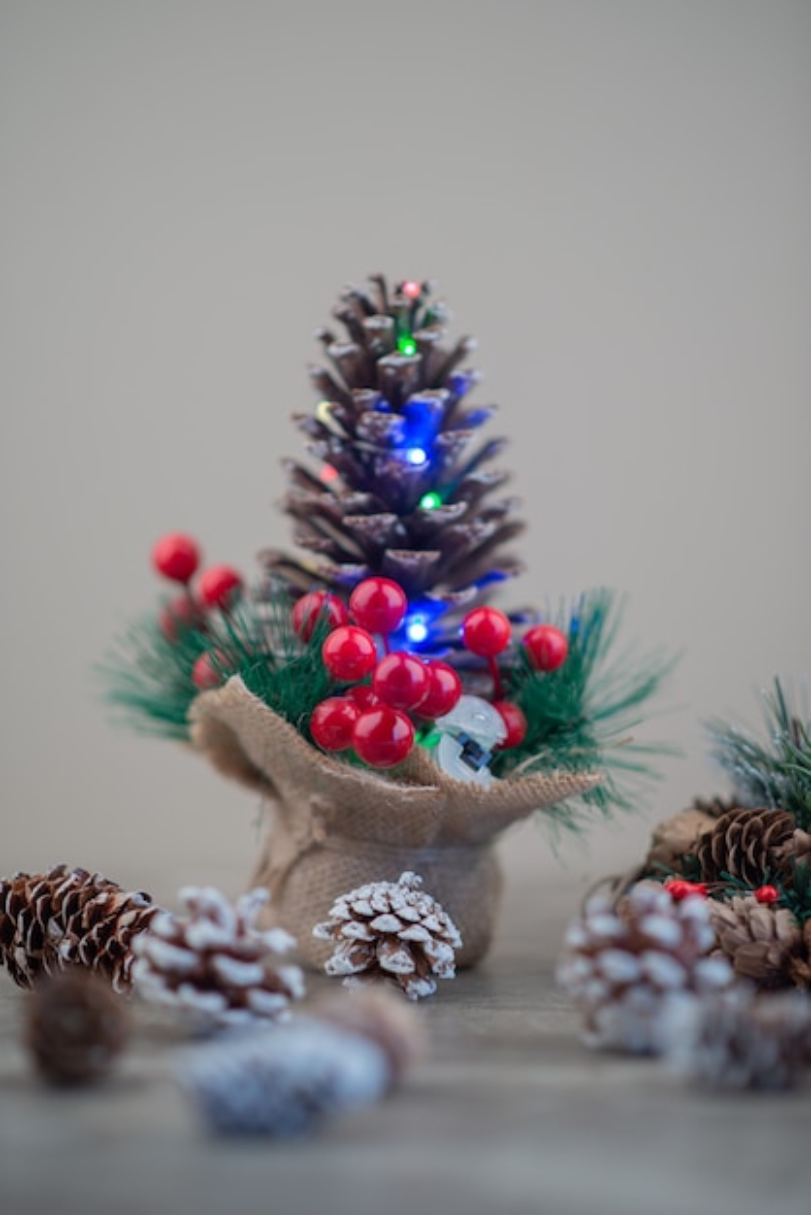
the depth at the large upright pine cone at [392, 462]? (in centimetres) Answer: 64.3 centimetres
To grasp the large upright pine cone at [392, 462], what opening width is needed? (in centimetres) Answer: 6.3 centimetres
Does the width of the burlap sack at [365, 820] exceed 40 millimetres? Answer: yes
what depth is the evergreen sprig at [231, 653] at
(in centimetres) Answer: 62.0 centimetres
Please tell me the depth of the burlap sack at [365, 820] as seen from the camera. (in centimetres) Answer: 61.8 centimetres
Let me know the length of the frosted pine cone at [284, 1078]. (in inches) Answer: 1.7 inches
